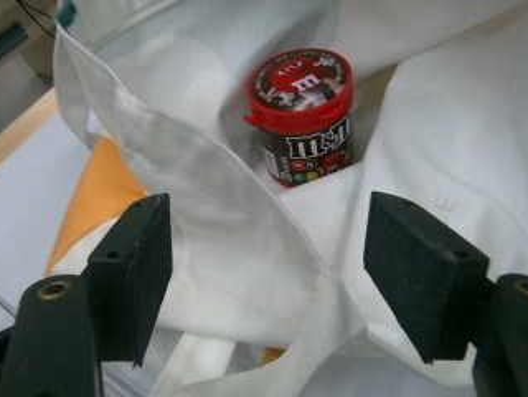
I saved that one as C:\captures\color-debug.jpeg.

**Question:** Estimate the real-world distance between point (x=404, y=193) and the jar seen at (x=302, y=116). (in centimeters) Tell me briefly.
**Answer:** That's roughly 7.0 cm.

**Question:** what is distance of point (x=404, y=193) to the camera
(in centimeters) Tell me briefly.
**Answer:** 20.3 cm from the camera.

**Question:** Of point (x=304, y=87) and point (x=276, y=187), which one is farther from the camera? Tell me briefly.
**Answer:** Point (x=276, y=187).

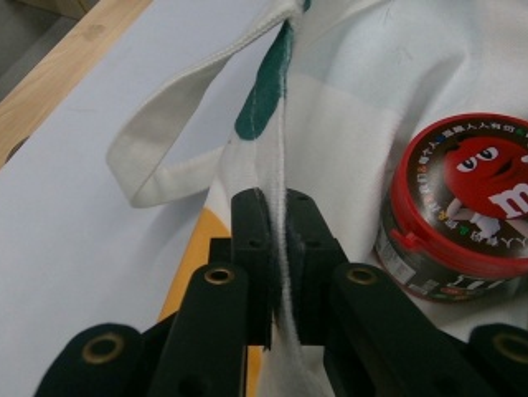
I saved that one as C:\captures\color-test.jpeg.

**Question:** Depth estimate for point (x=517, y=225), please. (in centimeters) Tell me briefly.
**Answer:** 13.1 cm or so.

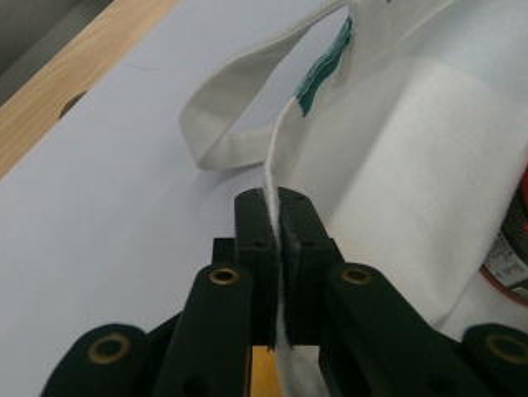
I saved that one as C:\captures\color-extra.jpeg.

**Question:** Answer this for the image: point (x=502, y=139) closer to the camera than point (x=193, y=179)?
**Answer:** yep

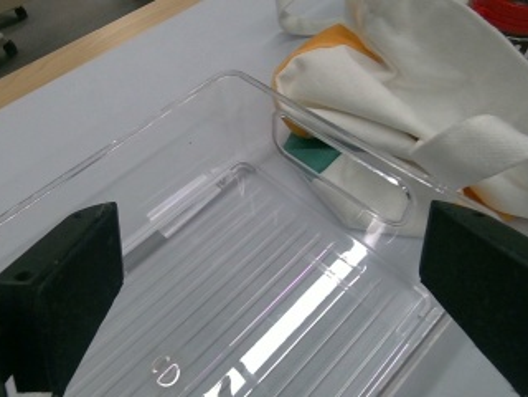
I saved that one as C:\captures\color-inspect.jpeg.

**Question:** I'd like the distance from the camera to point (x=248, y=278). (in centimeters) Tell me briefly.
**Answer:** That's 20.8 cm.

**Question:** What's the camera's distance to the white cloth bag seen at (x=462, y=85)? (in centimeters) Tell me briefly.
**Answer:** It's 20.9 cm away.

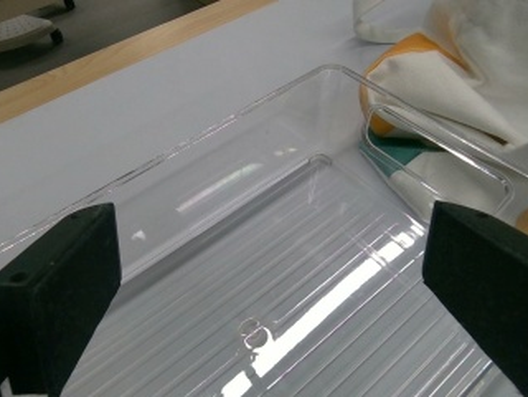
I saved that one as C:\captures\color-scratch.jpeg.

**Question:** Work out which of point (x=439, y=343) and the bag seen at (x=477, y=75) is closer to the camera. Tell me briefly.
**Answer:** Going with point (x=439, y=343).

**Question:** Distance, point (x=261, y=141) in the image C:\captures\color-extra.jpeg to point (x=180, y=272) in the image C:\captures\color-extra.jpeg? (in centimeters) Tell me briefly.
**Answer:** It's about 9.1 cm.

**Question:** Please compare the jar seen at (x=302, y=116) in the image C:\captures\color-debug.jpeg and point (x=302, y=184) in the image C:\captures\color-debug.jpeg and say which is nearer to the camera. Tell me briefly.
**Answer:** Going with the jar seen at (x=302, y=116) in the image C:\captures\color-debug.jpeg.

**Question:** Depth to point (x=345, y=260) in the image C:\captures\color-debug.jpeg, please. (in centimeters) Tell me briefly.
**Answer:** Estimated at 19.3 cm.

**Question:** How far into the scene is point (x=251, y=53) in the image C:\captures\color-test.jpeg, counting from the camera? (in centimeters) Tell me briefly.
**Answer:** The camera is 28.8 cm from point (x=251, y=53) in the image C:\captures\color-test.jpeg.

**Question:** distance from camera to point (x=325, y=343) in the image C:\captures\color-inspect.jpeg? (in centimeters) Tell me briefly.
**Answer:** Its depth is about 18.6 cm.

